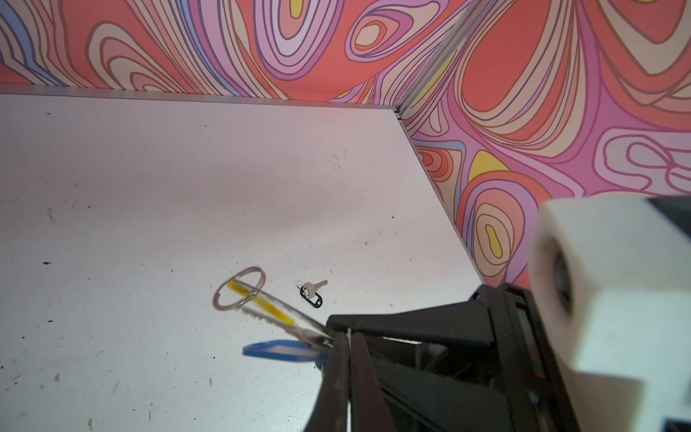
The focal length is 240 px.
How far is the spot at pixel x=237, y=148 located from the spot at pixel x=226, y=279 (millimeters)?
approx. 259mm
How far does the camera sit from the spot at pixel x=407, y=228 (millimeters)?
approx. 640mm
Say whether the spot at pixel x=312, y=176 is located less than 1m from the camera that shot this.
yep
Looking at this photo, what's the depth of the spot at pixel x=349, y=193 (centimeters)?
approx. 60.0cm
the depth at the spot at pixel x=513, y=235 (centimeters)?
approx. 66.0cm
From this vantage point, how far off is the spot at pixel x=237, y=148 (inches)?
approx. 20.3in
